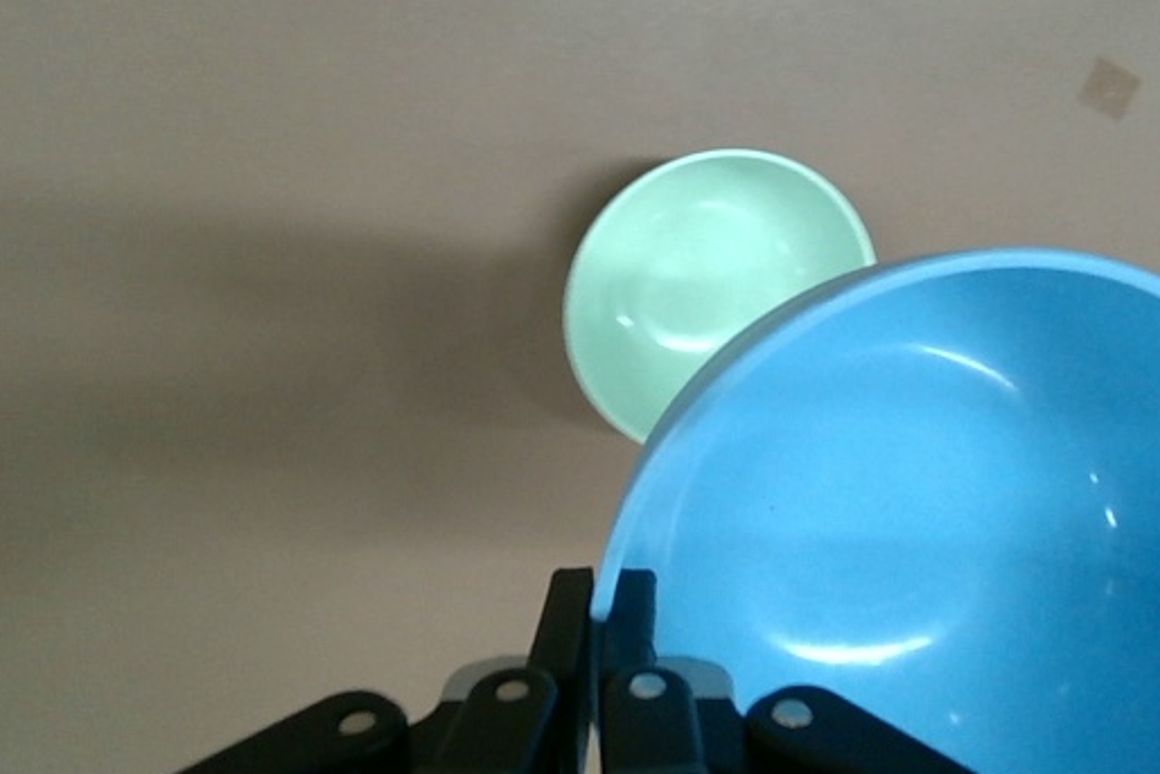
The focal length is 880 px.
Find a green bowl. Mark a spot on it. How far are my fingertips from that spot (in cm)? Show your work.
Where the fingertips would meet: at (604, 620), depth ≈ 16.4 cm
Green bowl: at (709, 280), depth ≈ 40.0 cm
Forward = object depth − fingertip depth = 40.0 − 16.4 = 23.6 cm
Right of the fingertips ≈ 3.3 cm
Down from the fingertips ≈ -6.6 cm
Distance = √(forward² + right² + down²) = √(23.6² + 3.3² + (-6.6)²) = 24.7 cm
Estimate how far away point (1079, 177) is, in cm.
44.8
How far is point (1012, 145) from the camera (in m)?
0.435
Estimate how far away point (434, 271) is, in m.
0.390
